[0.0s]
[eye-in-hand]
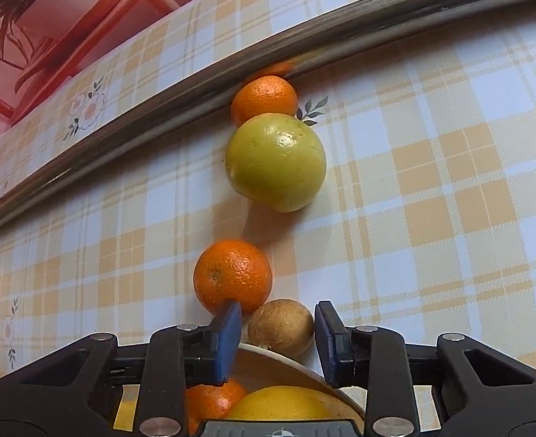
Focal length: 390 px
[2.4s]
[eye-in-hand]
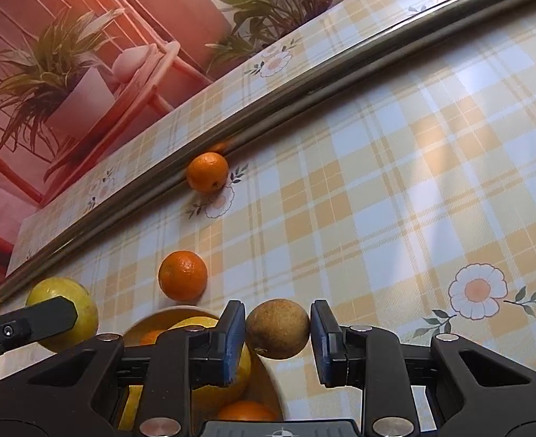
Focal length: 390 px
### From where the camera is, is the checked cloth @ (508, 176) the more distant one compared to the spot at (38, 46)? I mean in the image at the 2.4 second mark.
Nope

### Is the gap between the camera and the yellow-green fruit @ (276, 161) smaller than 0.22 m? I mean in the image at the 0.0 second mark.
Yep

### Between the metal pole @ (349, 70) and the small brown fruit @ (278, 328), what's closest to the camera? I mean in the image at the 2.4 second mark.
The small brown fruit

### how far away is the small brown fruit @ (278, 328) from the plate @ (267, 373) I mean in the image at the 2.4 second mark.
0.078 m

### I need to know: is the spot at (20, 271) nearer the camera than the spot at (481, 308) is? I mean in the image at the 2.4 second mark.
Nope

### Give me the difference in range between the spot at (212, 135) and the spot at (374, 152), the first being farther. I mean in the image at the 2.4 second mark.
0.077 m

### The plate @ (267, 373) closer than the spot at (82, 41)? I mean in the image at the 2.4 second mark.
Yep

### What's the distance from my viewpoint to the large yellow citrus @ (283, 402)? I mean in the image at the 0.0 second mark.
0.118 m

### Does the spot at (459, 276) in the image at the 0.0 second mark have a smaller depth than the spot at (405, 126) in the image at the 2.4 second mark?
Yep

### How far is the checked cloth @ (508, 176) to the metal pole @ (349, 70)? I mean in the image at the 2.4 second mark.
0.147 m

